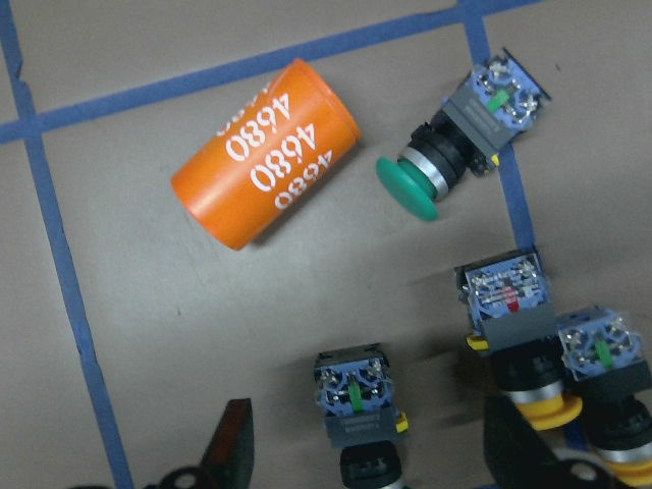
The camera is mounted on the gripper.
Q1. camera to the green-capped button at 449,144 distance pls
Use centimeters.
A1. Approx. 21.3 centimeters

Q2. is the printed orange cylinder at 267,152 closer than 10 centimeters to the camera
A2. No

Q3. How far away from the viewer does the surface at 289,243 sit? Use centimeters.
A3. Approx. 24.8 centimeters

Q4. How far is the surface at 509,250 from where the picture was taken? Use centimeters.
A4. Approx. 24.4 centimeters

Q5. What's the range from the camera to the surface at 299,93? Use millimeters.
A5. Approx. 201 millimeters

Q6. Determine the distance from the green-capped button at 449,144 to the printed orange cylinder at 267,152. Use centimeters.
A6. Approx. 8.2 centimeters

